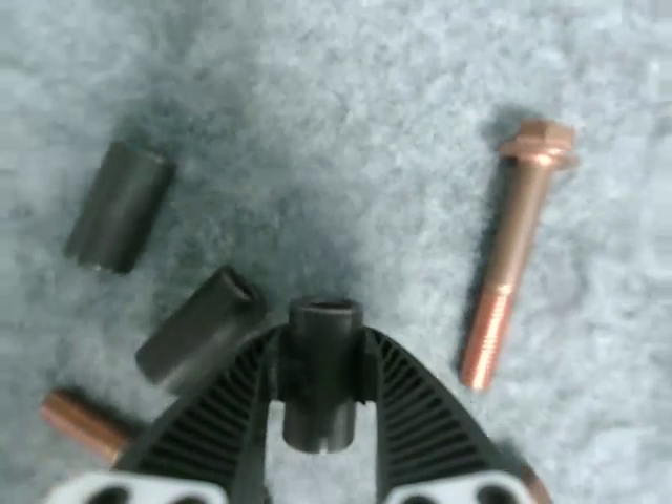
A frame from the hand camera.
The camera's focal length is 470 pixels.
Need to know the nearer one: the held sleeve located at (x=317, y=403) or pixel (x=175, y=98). The held sleeve located at (x=317, y=403) is closer to the camera.
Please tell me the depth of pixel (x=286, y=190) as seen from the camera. 133 millimetres from the camera.
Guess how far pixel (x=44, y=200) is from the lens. I'd say 135 millimetres.
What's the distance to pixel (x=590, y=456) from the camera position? Roughly 132 millimetres.
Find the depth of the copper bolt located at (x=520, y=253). About 125 millimetres from the camera.
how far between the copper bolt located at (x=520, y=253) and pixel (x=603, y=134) 42 millimetres or so.
